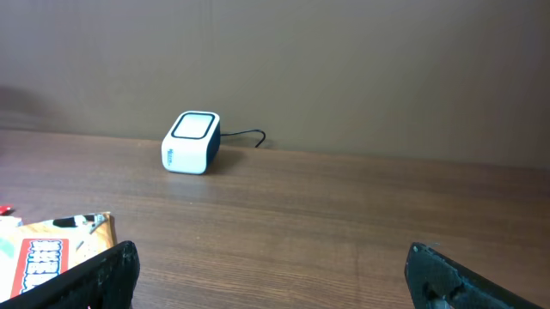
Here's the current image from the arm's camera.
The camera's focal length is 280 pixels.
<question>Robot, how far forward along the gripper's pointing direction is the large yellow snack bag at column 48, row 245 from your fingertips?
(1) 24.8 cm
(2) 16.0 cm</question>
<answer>2</answer>
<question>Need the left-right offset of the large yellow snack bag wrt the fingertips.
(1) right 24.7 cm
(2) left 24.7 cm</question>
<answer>2</answer>
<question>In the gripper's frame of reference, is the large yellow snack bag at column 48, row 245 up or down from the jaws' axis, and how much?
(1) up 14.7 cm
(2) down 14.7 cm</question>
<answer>2</answer>
